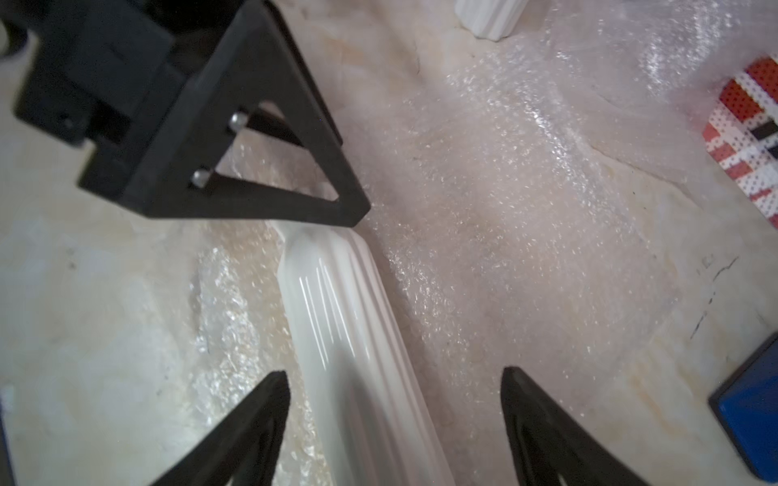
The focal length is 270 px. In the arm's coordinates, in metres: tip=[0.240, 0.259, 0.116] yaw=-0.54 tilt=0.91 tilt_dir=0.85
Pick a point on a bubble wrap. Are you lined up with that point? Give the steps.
Bubble wrap: at (522, 274)
Going straight down, the gripper lands at: (372, 386)
Offset right in the picture ≈ 0.140 m
Offset up in the picture ≈ 0.081 m
Picture right, in the arm's axes = (cos(yaw), sin(yaw)) = (cos(-0.54), sin(-0.54)) = (0.858, -0.514)
Picture up, in the arm's axes = (-sin(yaw), cos(yaw)) = (0.514, 0.858)
Move = offset right × picture right + offset up × picture up = 0.140 × (0.858, -0.514) + 0.081 × (0.514, 0.858) = (0.162, -0.002) m
Target = tip + move = (0.240, 0.259) + (0.162, -0.002) = (0.402, 0.257) m
Length of the move = √(0.162² + (-0.002)²) = 0.162 m
Lined up (within 0.02 m)? 0.162 ≥ 0.02, so no
